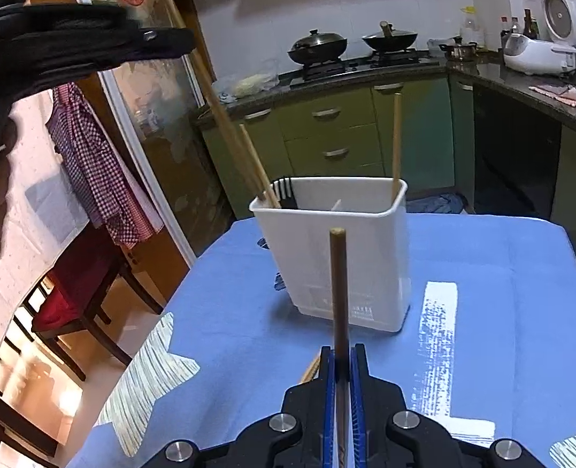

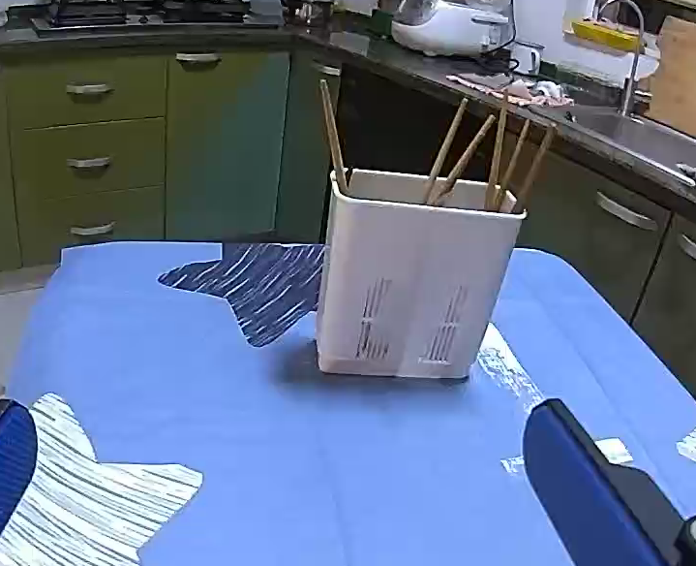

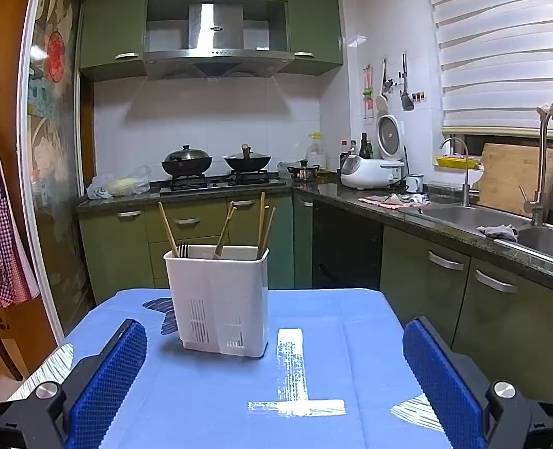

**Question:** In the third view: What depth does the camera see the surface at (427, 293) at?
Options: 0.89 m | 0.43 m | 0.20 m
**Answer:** 0.89 m

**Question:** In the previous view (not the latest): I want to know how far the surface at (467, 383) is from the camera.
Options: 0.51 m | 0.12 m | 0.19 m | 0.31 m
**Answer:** 0.51 m

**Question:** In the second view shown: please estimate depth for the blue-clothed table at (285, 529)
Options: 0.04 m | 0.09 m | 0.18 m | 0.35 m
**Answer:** 0.35 m

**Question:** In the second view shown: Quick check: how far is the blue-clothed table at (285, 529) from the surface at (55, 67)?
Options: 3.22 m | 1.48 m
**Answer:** 1.48 m

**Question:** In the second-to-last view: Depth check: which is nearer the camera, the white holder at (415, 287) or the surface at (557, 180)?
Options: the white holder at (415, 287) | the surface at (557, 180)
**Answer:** the white holder at (415, 287)

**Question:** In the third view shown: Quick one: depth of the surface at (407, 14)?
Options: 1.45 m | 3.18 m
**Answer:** 1.45 m

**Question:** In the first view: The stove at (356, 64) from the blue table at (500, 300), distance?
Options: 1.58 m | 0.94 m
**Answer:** 1.58 m

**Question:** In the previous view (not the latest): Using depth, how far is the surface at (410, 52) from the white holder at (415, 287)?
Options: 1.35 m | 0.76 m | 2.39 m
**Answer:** 1.35 m

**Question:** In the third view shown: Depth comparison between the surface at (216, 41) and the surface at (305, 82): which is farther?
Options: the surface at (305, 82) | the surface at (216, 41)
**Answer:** the surface at (305, 82)

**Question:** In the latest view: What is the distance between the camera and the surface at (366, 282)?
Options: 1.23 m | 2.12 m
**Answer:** 1.23 m

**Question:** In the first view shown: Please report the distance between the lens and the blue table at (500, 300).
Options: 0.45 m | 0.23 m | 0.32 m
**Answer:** 0.32 m

